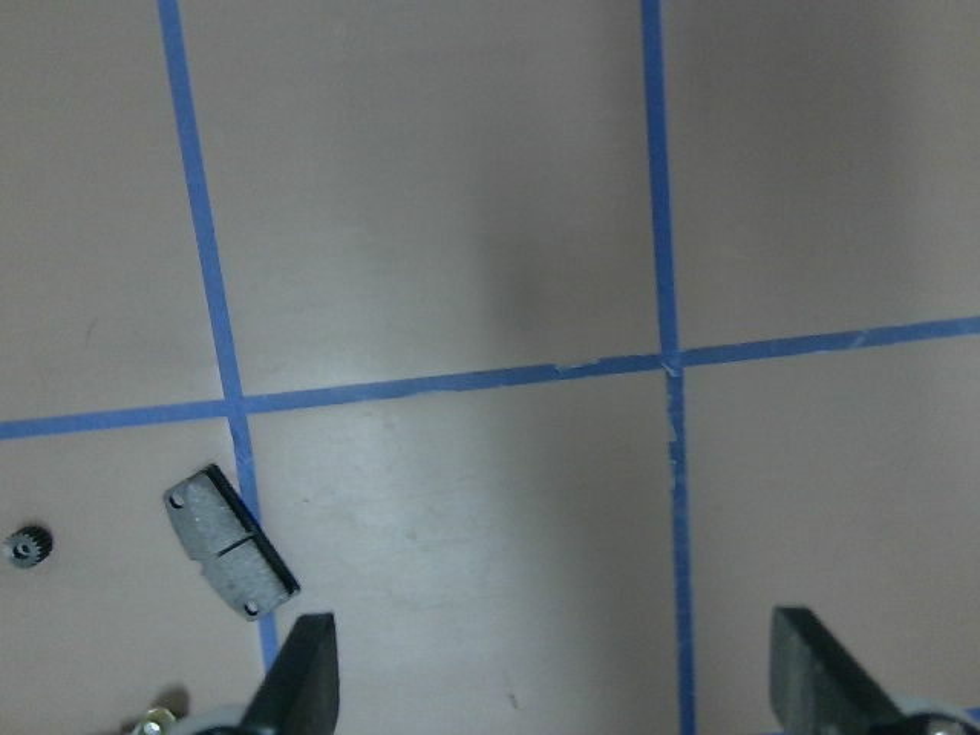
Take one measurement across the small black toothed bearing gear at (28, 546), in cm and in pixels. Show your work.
Physical size: about 2.2 cm
Endpoints: (18, 530), (39, 562)
Size in pixels = sqrt((39 - 18)^2 + (562 - 530)^2) = 38 px
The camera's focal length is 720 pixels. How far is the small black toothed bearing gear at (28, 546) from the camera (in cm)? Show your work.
Distance = focal length * physical size / size in pixels = 720 * 2.2 / 38 = 41.7 cm
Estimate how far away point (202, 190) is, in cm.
37.3
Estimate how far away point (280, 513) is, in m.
0.413
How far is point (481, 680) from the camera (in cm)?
43.9
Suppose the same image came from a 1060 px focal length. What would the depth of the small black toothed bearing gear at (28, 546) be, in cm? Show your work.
Distance = focal length * physical size / size in pixels = 1060 * 2.2 / 38 = 61.4 cm
